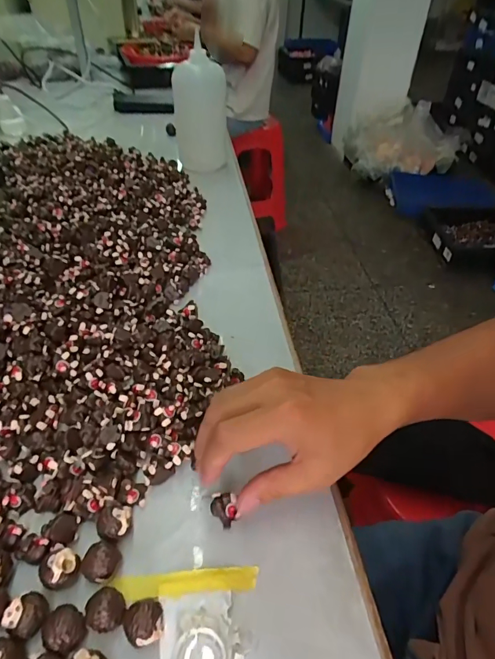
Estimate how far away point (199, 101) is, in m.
0.79
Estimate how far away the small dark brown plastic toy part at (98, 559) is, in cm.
29.2
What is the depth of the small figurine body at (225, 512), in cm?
32.2
